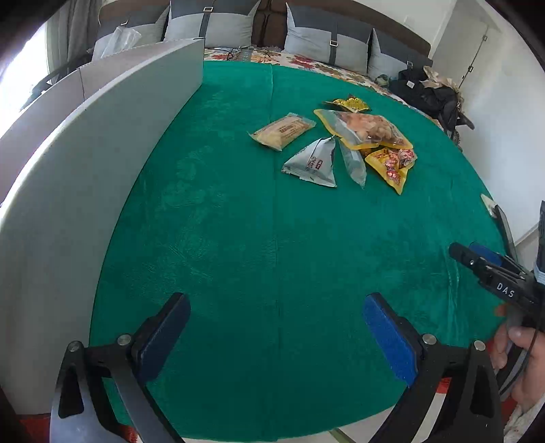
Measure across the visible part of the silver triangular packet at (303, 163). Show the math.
Actual size ≈ 4.8 cm
Edges: (283, 164), (333, 162)
Size in the image = √((333 − 283)² + (164 − 162)²) = 50 px
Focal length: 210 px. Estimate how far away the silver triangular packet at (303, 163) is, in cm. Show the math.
Distance from the camera = focal length × actual size ÷ size in the image = 210 × 4.8 ÷ 50 = 20.2 cm
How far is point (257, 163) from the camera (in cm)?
21.2
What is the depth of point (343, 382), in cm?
11.8
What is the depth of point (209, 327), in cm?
12.5
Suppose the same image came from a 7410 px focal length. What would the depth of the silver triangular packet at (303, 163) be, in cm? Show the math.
Distance from the camera = focal length × actual size ÷ size in the image = 7410 × 4.8 ÷ 50 = 711.4 cm
